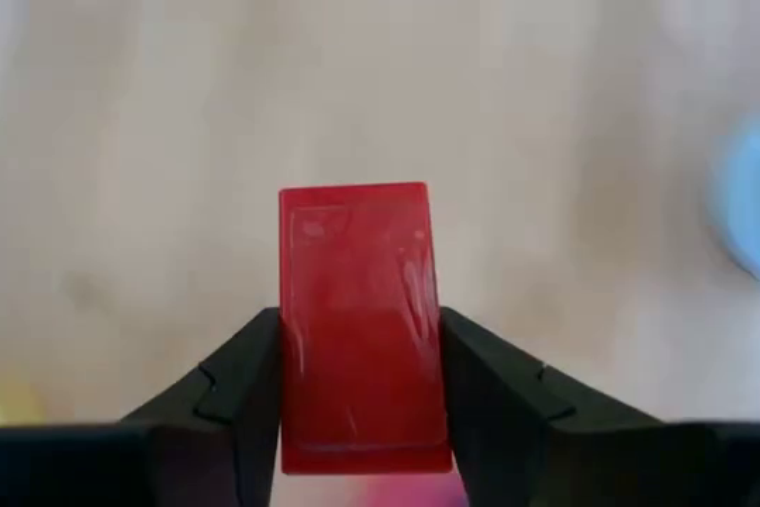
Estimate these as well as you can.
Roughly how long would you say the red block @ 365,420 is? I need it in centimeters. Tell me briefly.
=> Tip to tip, the red block @ 365,420 measures about 5.8 cm.
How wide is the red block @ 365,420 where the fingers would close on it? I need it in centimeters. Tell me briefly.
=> The width across the red block @ 365,420 works out to 3.2 cm.
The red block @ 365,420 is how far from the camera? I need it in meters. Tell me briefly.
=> The camera is separated from the red block @ 365,420 by 0.089 m.
